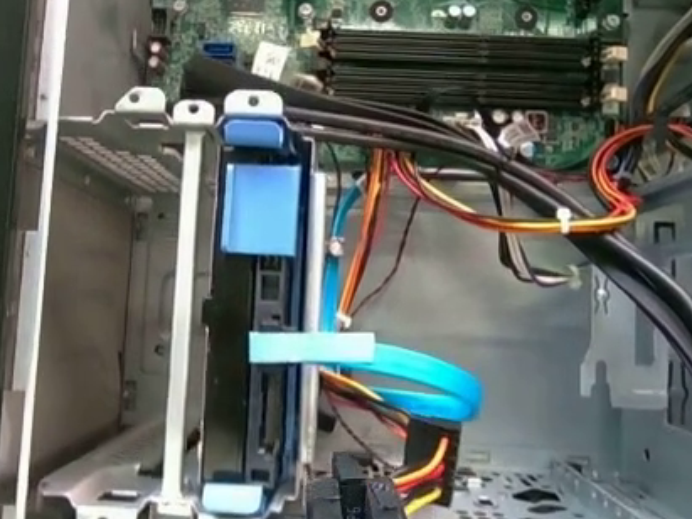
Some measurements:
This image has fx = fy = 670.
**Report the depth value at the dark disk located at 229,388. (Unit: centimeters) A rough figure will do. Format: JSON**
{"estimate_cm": 19}

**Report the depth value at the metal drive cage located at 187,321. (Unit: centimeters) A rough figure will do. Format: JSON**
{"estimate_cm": 19}

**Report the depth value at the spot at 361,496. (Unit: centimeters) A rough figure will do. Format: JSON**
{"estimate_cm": 16}

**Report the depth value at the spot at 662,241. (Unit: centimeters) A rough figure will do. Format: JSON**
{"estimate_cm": 30}

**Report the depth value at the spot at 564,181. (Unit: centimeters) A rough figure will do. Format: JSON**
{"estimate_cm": 34}

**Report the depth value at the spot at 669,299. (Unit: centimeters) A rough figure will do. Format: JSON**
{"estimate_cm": 23}

